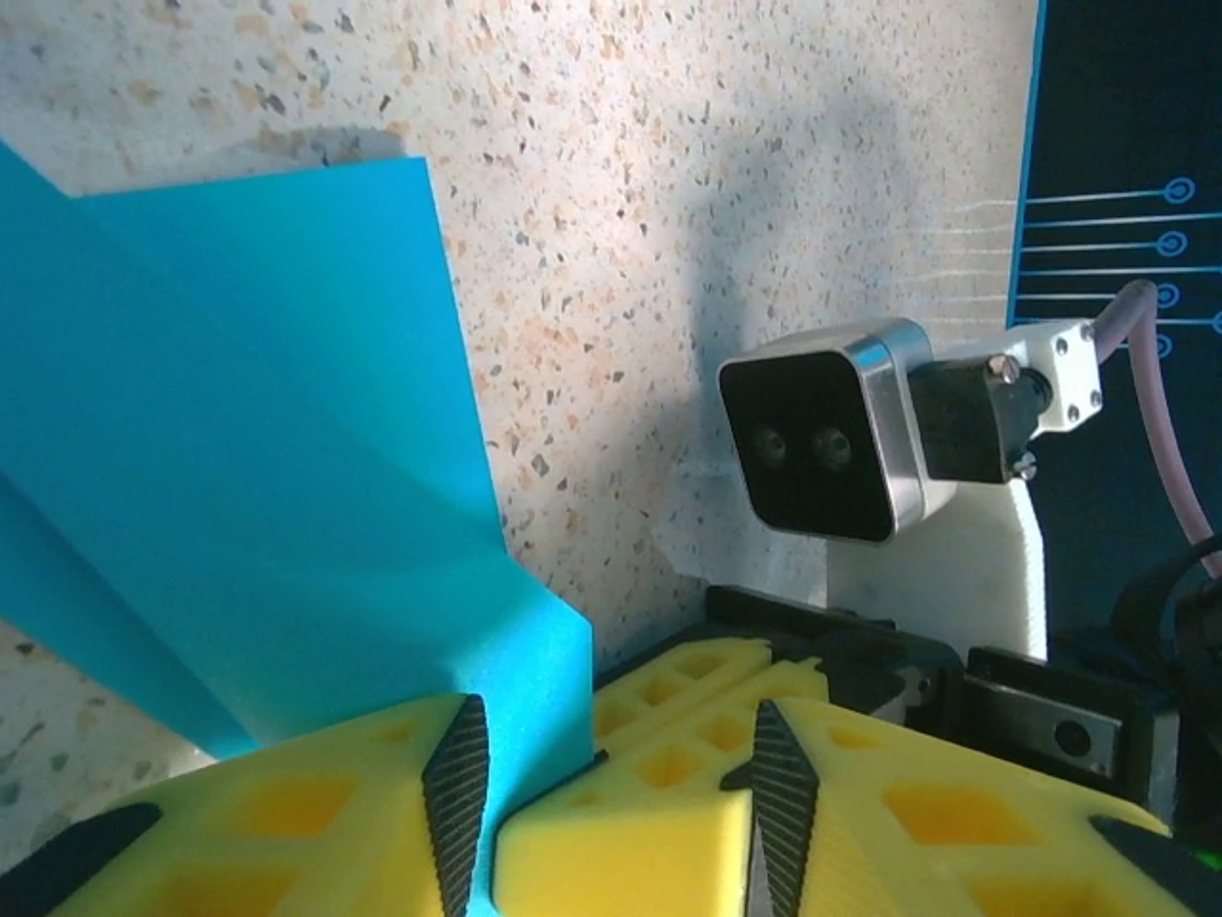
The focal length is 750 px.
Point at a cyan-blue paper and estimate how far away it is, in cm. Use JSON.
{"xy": [239, 421], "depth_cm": 8.8}
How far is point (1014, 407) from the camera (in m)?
0.133
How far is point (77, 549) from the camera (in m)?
0.076
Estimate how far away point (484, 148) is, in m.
0.117
